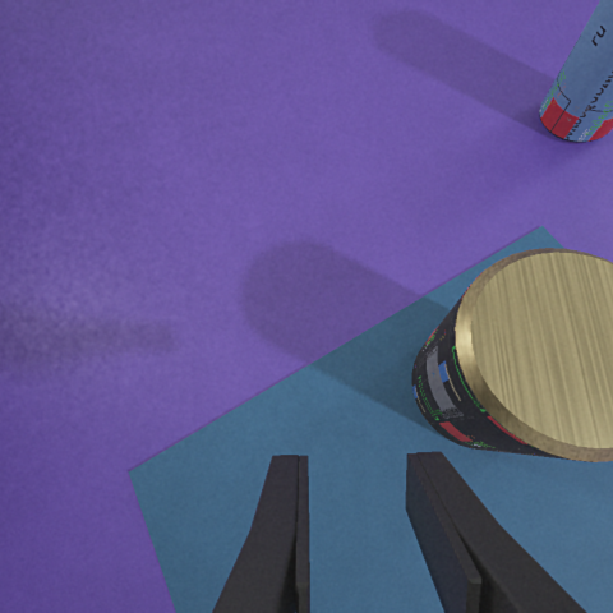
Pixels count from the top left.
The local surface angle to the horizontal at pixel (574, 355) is 0°.
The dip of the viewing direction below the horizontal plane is 69°.
